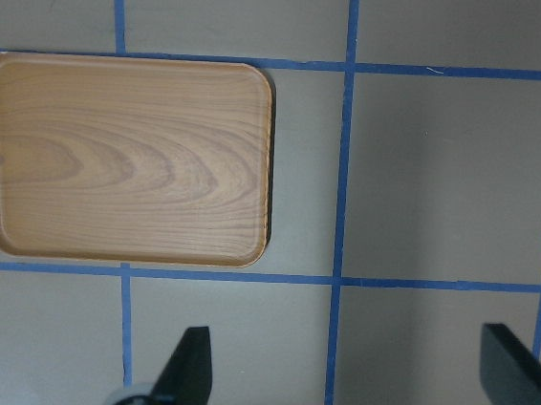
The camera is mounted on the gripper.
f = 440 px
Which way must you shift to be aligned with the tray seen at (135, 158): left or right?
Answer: Left
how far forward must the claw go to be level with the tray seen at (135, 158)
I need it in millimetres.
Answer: 334 millimetres
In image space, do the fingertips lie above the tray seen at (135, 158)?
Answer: No
